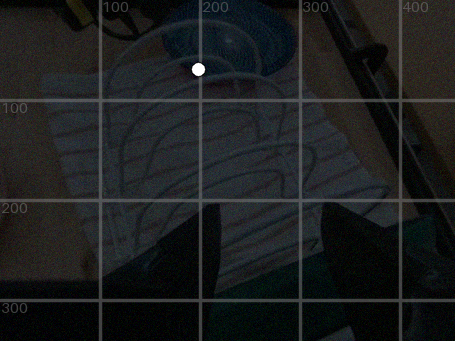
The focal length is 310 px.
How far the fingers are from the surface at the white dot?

Approx. 421 millimeters

